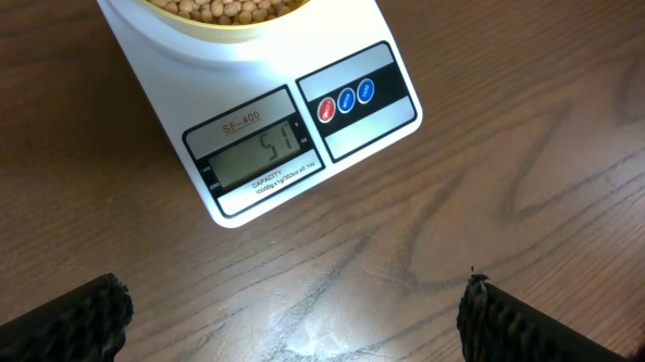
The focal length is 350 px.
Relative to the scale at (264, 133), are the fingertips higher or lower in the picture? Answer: Lower.
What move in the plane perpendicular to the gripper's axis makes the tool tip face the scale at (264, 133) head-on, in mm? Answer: 20 millimeters to the left and 4 millimeters up.
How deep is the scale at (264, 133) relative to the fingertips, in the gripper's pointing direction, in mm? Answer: Around 125 millimeters.
